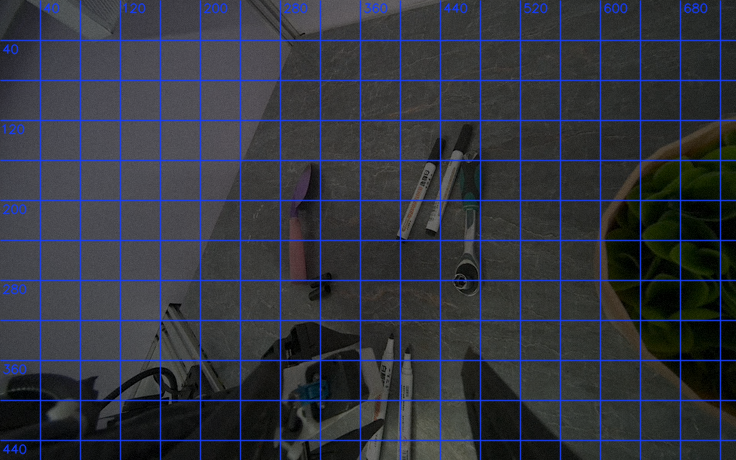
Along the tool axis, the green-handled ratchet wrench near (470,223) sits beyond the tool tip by 195 mm.
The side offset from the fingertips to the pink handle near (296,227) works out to 124 mm left.
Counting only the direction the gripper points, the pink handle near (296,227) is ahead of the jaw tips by 312 mm.
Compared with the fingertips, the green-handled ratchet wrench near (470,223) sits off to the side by 109 mm right.
